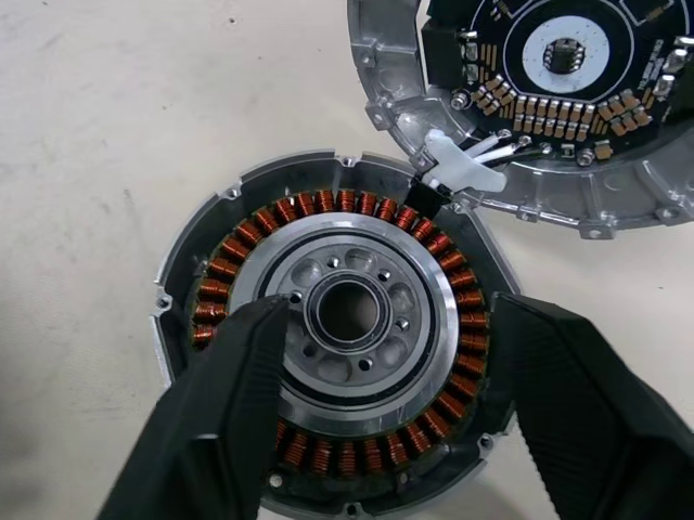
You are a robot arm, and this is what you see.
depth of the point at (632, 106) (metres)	0.087
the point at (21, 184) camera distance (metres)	0.142
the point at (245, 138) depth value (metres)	0.158
